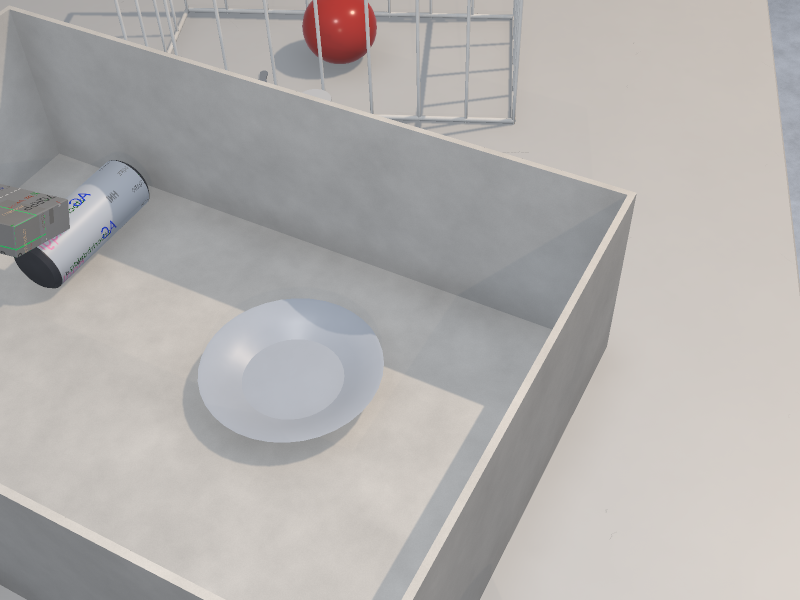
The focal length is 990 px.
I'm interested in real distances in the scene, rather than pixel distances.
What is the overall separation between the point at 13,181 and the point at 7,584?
0.447m

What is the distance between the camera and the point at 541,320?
84.8cm

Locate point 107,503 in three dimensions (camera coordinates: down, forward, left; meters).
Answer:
(0.152, 0.742, 0.218)

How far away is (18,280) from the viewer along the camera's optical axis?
2.973 ft

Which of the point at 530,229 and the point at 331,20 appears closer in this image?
the point at 530,229

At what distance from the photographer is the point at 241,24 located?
120.2 centimetres

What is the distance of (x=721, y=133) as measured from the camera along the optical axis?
1.033 m

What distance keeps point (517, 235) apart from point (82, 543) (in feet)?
1.346

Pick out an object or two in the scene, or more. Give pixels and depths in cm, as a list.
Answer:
- plate (290,370): 82.0 cm

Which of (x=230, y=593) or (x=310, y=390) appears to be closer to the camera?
(x=230, y=593)

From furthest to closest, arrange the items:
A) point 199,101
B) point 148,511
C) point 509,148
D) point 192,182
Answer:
1. point 509,148
2. point 192,182
3. point 199,101
4. point 148,511

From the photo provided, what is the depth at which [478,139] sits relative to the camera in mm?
1036

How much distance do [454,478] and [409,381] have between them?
0.327ft

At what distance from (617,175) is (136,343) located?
1.612 feet

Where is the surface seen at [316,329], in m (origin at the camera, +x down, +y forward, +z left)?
(0.025, 0.844, 0.071)

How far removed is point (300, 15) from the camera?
3.977ft

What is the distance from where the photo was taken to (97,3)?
124.4cm

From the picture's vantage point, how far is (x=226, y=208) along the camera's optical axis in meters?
0.957
